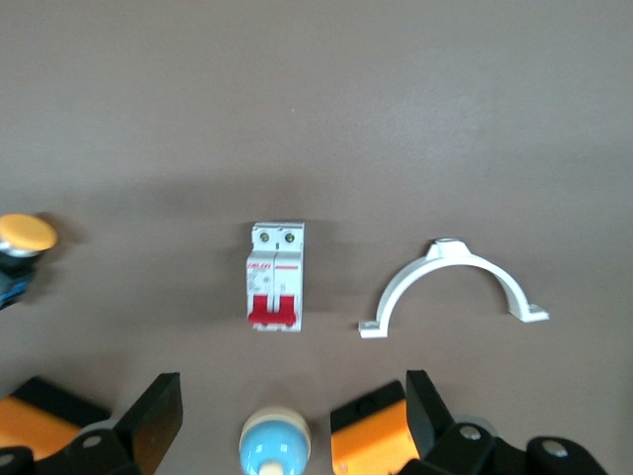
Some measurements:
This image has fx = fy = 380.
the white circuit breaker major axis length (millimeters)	77
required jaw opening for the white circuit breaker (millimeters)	36
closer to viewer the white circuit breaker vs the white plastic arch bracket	white circuit breaker
